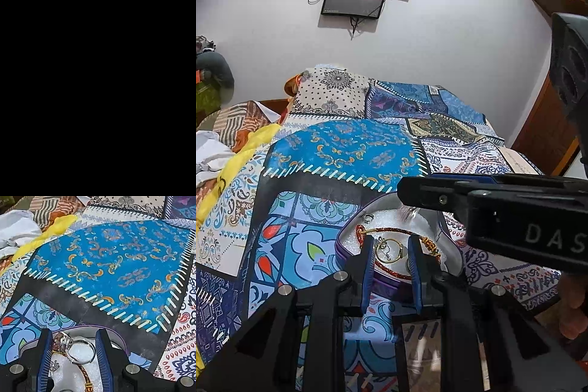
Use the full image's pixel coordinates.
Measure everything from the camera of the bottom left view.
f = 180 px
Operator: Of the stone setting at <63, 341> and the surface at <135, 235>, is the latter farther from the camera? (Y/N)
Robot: Y.
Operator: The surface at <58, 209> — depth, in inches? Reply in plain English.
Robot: Seen from the camera, the surface at <58, 209> lies at a depth of 32.4 in.
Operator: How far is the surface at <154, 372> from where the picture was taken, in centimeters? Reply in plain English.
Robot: The surface at <154, 372> has a depth from the camera of 16.3 cm.
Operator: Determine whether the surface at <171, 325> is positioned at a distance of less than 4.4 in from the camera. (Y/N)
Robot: N.
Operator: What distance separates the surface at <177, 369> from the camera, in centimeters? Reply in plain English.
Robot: The camera sees the surface at <177, 369> at a depth of 15.8 cm.
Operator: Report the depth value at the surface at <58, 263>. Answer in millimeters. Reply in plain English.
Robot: The surface at <58, 263> is at a depth of 248 mm.
